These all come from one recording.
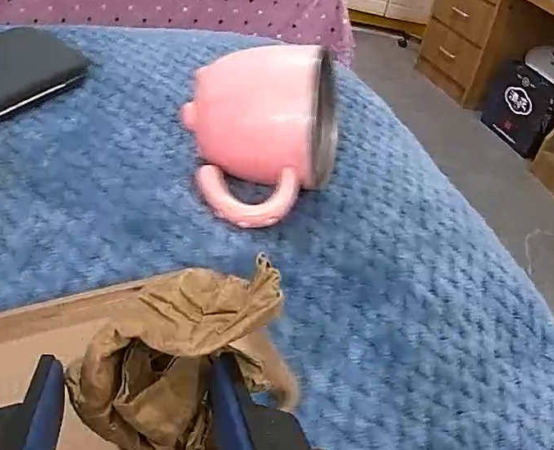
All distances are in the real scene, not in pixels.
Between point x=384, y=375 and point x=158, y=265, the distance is 107 mm.
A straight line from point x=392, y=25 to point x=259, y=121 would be 2789 mm long.
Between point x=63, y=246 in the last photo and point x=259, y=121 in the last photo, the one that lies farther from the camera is point x=259, y=121 in the last photo.
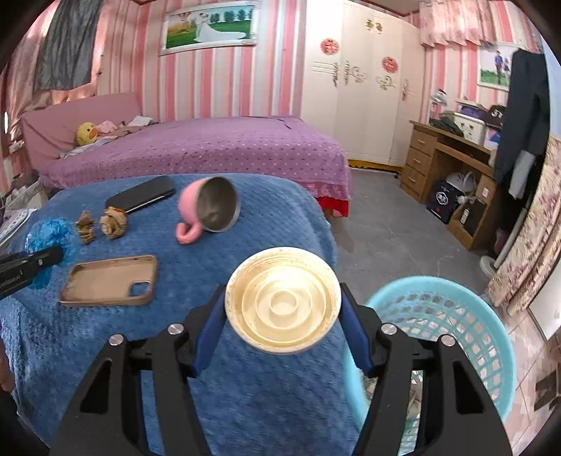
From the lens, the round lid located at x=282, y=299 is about 107 mm away.
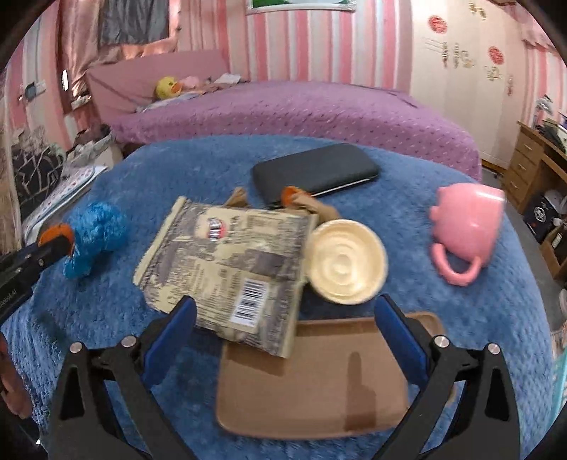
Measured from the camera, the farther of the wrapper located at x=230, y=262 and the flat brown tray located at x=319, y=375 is the wrapper.
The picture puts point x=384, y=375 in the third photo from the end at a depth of 200 mm.
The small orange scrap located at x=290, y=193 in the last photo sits 191 mm from the camera.
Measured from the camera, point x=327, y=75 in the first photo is 290 mm away.
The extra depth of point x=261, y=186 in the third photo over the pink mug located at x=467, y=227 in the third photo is 103 mm.
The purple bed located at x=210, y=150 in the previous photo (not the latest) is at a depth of 927 mm.
